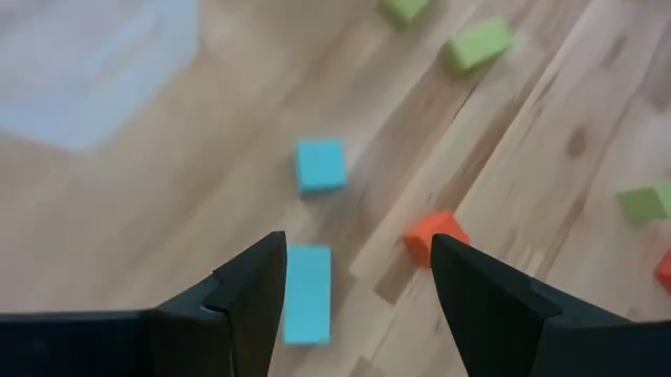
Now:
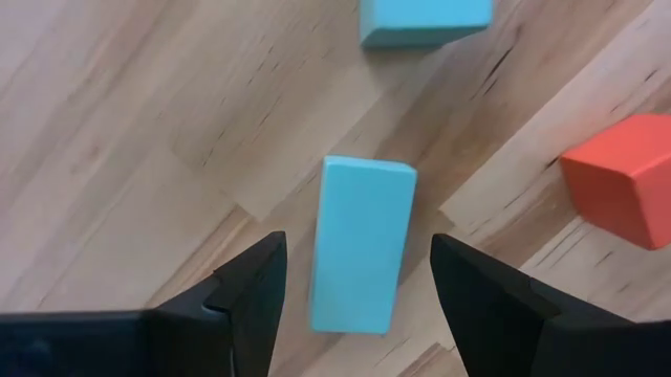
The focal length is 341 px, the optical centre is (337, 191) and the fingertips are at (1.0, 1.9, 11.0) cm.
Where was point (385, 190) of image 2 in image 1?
[317, 258]
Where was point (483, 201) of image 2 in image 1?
[369, 264]
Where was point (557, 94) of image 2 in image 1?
[392, 207]
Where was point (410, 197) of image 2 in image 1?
[329, 263]
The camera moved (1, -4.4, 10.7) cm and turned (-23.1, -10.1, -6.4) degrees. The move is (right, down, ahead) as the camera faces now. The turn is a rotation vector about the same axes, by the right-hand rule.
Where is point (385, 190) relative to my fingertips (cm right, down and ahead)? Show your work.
Match in image 1: (317, 258)
Lens distortion: small
Without the rotation = (317, 258) rotated by (23.1, 10.1, 6.4) degrees = (378, 119)
Parallax in y = 119 − 190 = -71 px
Pixels from centre = 119 − 191 = -72 px
Depth = (focal length × move down − pixels from centre × move ahead) / parallax = (341 × (-4.4) − (-72) × 10.7) / (-71) = (-1500.4 − (-770.4)) / (-71) = -730 / (-71) = 10.3 cm
Right of the camera = (x − centre x) × depth / focal length = (385 − 337) × 10.3 / 341 = 1.4 cm
Down from the camera = (y − centre y) × depth / focal length = (190 − 191) × 10.3 / 341 = 0.0 cm
From the fingertips = (right, down, depth) − fingertips = (1.4, 0.0, 10.3) − (1.0, 1.9, 11.0) = (0.4, -1.9, -0.7) cm
Is that point where the fingertips would close? no
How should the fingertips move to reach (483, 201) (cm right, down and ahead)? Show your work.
Match in image 1: (369, 264)
Lens distortion: small
Without the rotation = (369, 264) rotated by (23.1, 10.1, 6.4) degrees = (431, 131)
Parallax in y = 131 − 201 = -70 px
Pixels from centre = 131 − 191 = -60 px
Depth = (focal length × move down − pixels from centre × move ahead) / parallax = (341 × (-4.4) − (-60) × 10.7) / (-70) = (-1500.4 − (-642)) / (-70) = -858.4 / (-70) = 12.3 cm
Right of the camera = (x − centre x) × depth / focal length = (483 − 337) × 12.3 / 341 = 5.3 cm
Down from the camera = (y − centre y) × depth / focal length = (201 − 191) × 12.3 / 341 = 0.4 cm
From the fingertips = (right, down, depth) − fingertips = (5.3, 0.4, 12.3) − (1.0, 1.9, 11.0) = (4.3, -1.5, 1.3) cm
Is that point where the fingertips would close? no
